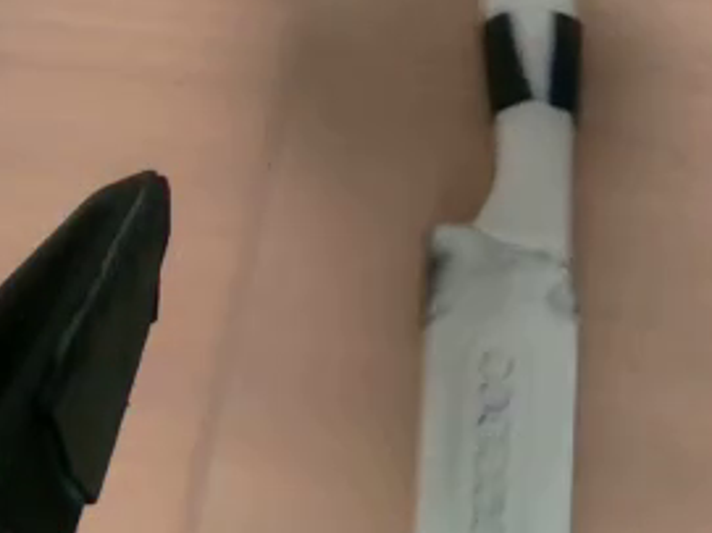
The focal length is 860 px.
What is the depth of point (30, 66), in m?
0.282
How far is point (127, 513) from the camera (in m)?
0.238
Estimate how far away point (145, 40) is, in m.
0.283
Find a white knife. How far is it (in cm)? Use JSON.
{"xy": [503, 452], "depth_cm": 22.8}
